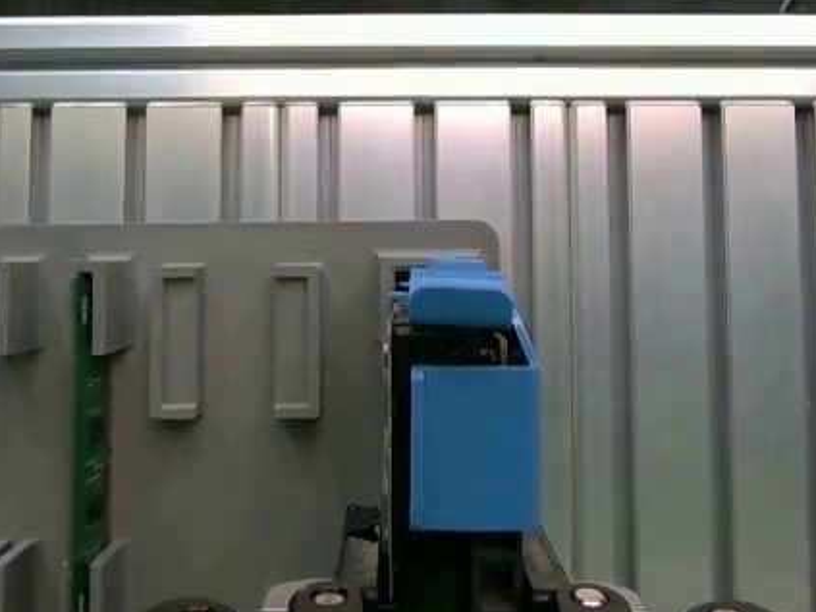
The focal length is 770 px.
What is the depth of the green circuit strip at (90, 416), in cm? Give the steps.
True size ≈ 12.0 cm
Endpoints: (89, 607), (91, 277)
Size in the image = √((91 − 89)² + (607 − 277)²) = 330 px
Distance from the camera = focal length × true size / size in the image = 770 × 12.0 / 330 = 28.0 cm
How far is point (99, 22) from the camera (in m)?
0.317
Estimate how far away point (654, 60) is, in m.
0.321
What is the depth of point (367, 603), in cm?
10.9
